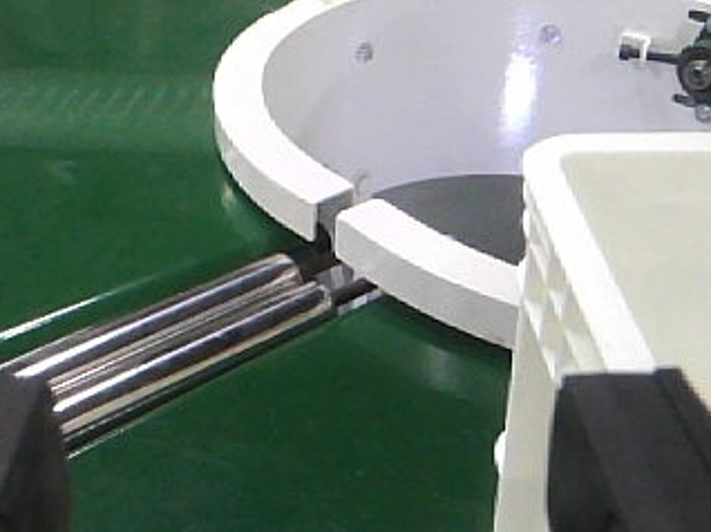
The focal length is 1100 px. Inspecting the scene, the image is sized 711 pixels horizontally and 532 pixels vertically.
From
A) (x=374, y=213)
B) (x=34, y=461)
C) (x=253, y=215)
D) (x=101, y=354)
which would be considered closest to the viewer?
(x=34, y=461)

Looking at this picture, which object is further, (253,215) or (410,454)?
(253,215)

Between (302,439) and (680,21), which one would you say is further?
(680,21)

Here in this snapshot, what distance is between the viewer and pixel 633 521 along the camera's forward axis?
0.10 meters

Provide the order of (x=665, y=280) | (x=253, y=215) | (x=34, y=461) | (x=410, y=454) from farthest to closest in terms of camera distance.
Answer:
(x=253, y=215)
(x=410, y=454)
(x=665, y=280)
(x=34, y=461)

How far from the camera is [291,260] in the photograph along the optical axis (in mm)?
749

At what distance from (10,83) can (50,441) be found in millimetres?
924

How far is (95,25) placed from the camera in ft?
3.60

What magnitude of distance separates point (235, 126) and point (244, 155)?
45mm

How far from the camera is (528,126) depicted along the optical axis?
1.20 m

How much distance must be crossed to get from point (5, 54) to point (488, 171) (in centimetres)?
52.8

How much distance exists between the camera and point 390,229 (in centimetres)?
70.7

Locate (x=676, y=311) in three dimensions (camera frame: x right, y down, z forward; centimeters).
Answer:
(12.8, 1.8, 45.4)

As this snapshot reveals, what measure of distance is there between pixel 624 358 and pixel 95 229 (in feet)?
1.75

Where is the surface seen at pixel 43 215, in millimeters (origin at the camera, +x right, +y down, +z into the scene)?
(-226, -36, 792)

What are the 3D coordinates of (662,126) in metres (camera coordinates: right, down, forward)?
(0.315, -0.144, 1.149)

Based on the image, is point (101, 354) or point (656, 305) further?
point (101, 354)

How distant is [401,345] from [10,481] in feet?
1.90

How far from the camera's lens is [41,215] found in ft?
2.60

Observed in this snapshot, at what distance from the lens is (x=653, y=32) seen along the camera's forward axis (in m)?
1.12

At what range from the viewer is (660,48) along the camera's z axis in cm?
110.9

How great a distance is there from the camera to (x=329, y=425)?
0.62 m

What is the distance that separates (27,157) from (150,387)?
12.12 inches
